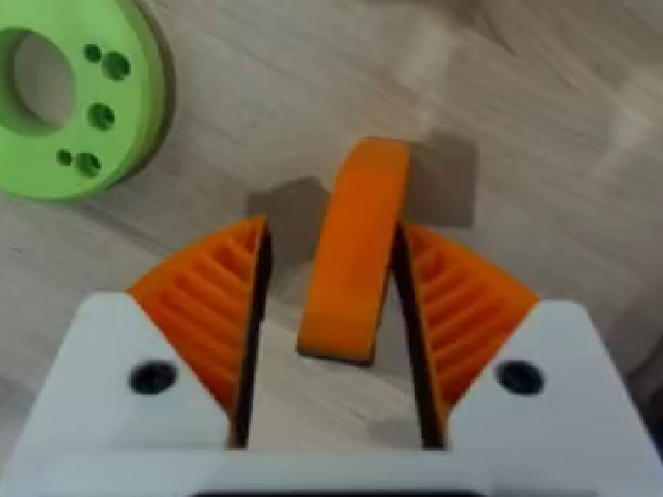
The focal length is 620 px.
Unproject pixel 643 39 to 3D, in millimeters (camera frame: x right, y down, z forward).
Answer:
(114, -76, 224)

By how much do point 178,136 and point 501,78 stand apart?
0.127 m

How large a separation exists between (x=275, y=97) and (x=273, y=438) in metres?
0.160

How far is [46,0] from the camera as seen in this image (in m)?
0.208

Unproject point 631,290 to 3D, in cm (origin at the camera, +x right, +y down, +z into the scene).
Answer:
(12.5, 1.8, 26.1)

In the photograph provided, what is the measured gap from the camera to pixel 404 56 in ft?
0.754

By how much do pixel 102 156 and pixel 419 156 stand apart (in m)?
0.120

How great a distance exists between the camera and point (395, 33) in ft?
0.744

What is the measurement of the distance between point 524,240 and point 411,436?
108 mm

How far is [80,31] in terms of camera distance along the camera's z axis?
21.1 centimetres

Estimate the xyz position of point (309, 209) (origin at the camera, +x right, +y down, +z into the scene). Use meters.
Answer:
(-0.009, -0.016, 0.254)

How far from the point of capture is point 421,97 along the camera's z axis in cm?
23.5

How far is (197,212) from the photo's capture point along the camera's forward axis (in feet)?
0.841

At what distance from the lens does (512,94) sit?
233mm

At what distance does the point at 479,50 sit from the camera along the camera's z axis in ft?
0.747

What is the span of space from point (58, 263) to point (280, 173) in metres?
0.106

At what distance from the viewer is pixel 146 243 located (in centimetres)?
26.3

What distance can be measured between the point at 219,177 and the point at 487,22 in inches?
4.67
